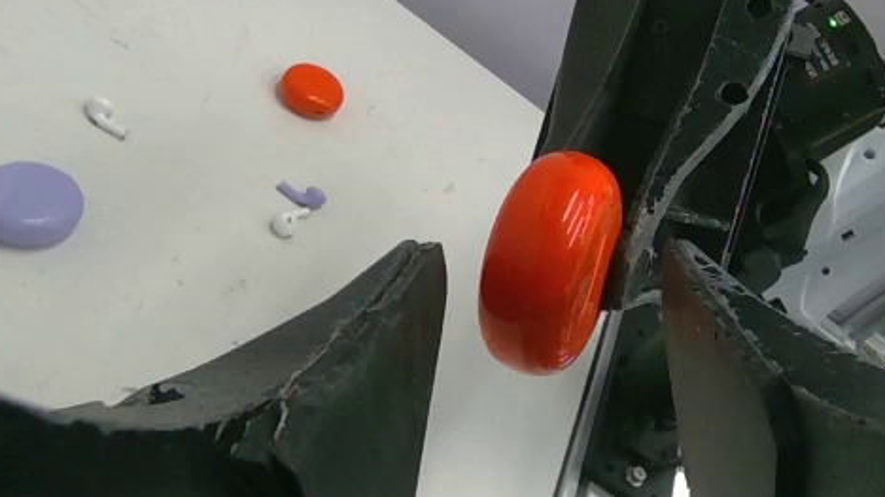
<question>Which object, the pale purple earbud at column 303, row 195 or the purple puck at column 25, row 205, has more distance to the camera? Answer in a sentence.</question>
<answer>Of the pale purple earbud at column 303, row 195 and the purple puck at column 25, row 205, the one farther from the camera is the pale purple earbud.</answer>
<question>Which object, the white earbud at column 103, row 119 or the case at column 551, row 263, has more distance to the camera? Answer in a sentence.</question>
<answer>Of the white earbud at column 103, row 119 and the case at column 551, row 263, the one farther from the camera is the white earbud.</answer>
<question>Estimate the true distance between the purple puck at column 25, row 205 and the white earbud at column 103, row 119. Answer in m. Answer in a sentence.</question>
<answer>A string stretched from the purple puck at column 25, row 205 to the white earbud at column 103, row 119 would measure 0.092 metres.</answer>
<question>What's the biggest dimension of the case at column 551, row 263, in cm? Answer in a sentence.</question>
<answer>Taking its longest dimension, the case at column 551, row 263 measures about 4.7 centimetres.</answer>
